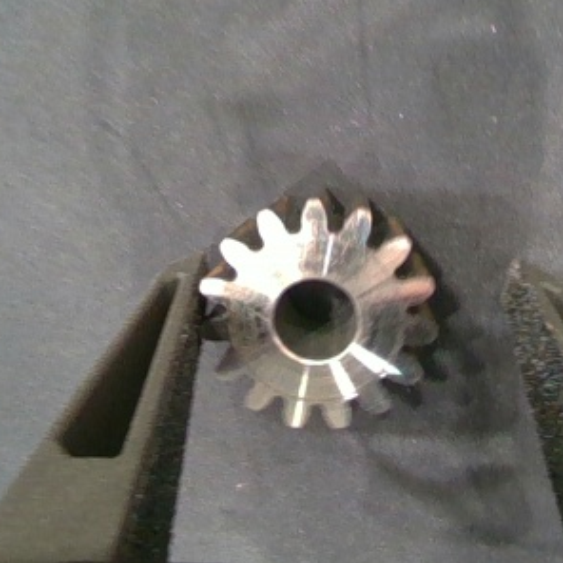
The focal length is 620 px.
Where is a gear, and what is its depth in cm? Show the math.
Position in the image: (309, 280)
Endpoints: (300, 215), (348, 422)
Apparent size = sqrt((348 - 300)^2 + (422 - 215)^2) = 212 px
Real size: about 4.1 cm
Depth = focal length * real size / apparent size = 620 * 4.1 / 212 = 12.0 cm
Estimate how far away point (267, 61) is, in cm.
12.2
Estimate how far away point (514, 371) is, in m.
0.136
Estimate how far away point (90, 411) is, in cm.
8.4
